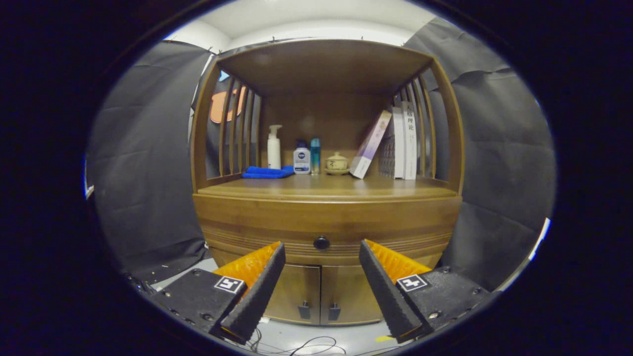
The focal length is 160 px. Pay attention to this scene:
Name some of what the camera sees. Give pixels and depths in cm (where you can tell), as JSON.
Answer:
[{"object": "white ceiling", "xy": [316, 22]}, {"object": "countertop", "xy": [326, 186]}, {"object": "cabinet", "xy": [326, 217], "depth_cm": 24.0}]

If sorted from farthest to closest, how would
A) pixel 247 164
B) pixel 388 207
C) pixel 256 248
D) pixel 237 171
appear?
pixel 247 164
pixel 237 171
pixel 256 248
pixel 388 207

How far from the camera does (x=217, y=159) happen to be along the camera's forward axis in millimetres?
930

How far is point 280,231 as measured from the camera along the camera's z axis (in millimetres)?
247

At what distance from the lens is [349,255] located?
24.7 centimetres

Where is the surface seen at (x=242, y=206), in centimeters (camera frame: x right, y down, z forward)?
(-13.3, 5.1, 24.3)

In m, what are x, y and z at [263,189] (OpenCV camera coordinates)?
(-0.115, 0.021, 0.306)

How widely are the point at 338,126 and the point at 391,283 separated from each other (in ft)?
1.869

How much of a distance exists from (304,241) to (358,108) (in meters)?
0.545

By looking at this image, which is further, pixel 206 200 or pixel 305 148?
pixel 305 148

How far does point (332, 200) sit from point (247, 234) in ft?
0.555

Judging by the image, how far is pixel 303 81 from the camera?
0.431m

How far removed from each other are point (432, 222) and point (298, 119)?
55.9 centimetres

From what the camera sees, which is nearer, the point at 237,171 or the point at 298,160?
the point at 237,171

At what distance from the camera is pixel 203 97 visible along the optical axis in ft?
0.762

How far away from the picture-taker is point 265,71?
1.098 feet

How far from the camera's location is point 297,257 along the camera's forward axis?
252mm

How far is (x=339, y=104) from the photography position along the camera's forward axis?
1.761 feet
